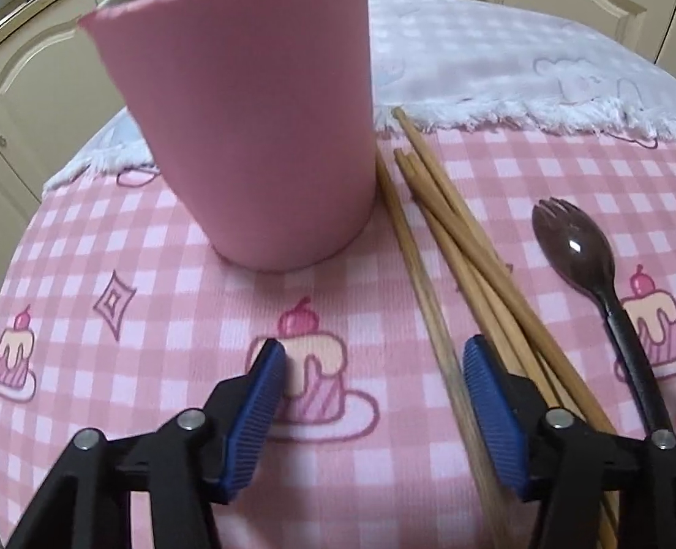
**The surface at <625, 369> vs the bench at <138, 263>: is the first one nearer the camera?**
yes

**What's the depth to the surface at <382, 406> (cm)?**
The depth is 11.8 cm.

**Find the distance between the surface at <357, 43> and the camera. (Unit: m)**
The depth is 0.088 m.

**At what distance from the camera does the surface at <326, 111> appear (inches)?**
The depth is 3.7 in.

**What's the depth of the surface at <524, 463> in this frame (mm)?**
Depth: 66 mm.

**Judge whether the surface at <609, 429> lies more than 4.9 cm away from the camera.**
yes

